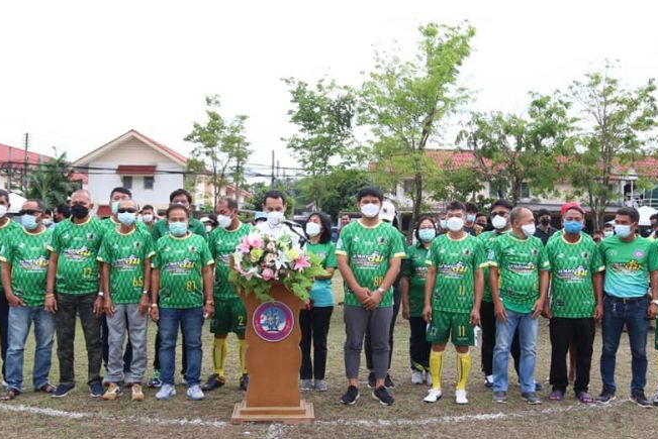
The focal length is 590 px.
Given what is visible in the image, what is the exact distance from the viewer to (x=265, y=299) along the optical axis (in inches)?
217

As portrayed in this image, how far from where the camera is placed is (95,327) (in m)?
6.13

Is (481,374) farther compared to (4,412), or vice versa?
(481,374)

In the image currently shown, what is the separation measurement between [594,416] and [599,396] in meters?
0.64

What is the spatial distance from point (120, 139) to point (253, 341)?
1426 inches

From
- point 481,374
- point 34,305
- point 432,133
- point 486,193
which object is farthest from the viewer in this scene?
point 486,193

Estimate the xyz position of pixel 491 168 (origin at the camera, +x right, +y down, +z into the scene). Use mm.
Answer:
(5173, -1636, 18842)

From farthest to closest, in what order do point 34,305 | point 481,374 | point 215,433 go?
point 481,374 → point 34,305 → point 215,433

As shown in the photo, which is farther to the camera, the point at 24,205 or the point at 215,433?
the point at 24,205

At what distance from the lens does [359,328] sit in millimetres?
6037

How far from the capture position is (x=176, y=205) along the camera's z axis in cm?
616

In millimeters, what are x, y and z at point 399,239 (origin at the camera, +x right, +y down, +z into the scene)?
(723, 207, 6038)

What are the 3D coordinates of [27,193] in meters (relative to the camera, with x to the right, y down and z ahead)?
(-15.95, -1.39, 31.43)

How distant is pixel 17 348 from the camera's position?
6124mm

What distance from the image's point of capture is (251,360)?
562 centimetres

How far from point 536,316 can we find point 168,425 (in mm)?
3774

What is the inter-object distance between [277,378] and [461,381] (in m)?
1.96

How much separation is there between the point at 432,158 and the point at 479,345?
7216mm

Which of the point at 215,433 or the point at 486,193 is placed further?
the point at 486,193

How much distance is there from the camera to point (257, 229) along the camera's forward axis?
589 centimetres

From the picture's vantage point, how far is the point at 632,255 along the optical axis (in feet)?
20.1

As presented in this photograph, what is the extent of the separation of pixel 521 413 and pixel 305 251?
265cm

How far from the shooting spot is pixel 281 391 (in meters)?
5.56
